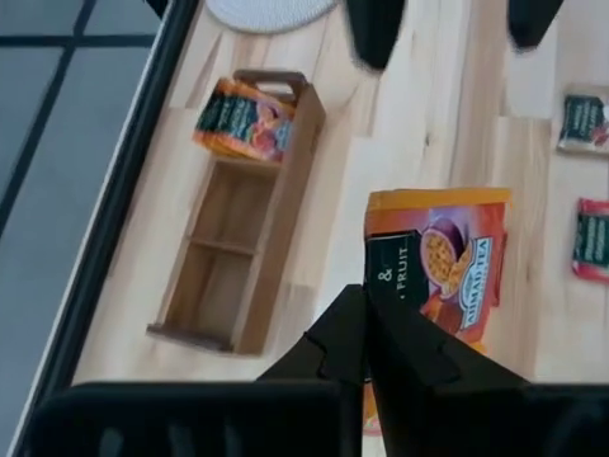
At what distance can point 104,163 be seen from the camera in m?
1.71

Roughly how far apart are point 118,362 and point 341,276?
0.23 m

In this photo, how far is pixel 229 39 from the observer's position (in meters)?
0.48

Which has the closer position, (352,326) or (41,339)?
(352,326)

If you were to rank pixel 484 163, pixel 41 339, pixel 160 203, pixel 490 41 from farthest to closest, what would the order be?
pixel 41 339 > pixel 160 203 > pixel 490 41 > pixel 484 163

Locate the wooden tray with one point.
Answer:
(237, 241)

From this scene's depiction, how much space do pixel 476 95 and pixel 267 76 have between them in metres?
0.19

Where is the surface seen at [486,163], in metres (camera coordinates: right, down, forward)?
(0.158, -0.057, 0.347)

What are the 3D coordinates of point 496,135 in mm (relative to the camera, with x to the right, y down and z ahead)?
(169, -82, 352)

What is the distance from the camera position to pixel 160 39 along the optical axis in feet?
1.64

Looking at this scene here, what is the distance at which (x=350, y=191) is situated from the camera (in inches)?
14.92

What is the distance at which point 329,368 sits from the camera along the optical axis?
2.47 inches

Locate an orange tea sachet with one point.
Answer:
(435, 259)

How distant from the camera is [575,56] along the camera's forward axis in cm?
35.1

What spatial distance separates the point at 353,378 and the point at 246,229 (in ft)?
1.10

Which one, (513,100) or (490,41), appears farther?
(490,41)

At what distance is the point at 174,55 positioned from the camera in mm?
495

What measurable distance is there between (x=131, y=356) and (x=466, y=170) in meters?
0.35

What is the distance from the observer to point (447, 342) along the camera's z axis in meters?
0.07
